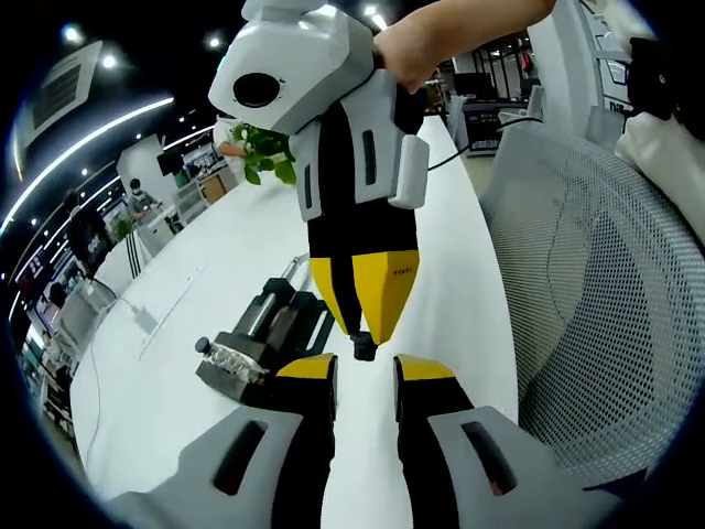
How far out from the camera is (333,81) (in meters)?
0.08

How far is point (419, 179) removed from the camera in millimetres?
93

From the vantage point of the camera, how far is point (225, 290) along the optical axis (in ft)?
1.20

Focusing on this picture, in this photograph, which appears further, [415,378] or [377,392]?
[377,392]

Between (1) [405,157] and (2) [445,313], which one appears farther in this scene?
(2) [445,313]

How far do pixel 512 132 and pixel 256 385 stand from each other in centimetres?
44.7

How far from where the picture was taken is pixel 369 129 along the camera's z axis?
94 millimetres

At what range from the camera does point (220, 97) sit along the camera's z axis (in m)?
0.08

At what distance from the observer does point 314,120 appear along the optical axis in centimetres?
11.9

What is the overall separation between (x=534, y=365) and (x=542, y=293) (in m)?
0.07

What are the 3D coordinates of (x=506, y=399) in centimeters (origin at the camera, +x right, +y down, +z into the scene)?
(11.5, 11.2, 13.2)

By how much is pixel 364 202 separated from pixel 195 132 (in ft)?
21.48

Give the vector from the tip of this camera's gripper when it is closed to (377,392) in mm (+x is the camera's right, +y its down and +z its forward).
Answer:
(11, 56, 58)

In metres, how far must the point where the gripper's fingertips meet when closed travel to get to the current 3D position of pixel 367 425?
0.08

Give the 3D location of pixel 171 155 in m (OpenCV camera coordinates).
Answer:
(-3.577, -1.922, 3.019)

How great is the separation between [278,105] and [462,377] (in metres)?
0.23

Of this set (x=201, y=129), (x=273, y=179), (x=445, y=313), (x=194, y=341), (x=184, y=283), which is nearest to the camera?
(x=445, y=313)

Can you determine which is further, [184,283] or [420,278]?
[184,283]

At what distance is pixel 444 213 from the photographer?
365 millimetres

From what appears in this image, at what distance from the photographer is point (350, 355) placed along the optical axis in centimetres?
21.1

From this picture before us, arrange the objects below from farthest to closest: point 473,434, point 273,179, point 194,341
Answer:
point 273,179, point 194,341, point 473,434

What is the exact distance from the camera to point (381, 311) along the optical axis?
0.10m

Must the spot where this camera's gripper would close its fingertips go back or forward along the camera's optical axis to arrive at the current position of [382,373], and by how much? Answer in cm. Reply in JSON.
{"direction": "forward", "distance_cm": 7.2}

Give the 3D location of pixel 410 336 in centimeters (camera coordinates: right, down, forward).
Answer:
(4.8, 7.5, 21.0)

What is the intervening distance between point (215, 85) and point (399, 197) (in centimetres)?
10.3

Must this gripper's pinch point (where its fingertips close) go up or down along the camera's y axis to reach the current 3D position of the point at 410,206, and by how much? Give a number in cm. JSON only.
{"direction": "up", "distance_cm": 8.0}

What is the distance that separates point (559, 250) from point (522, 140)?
172 mm
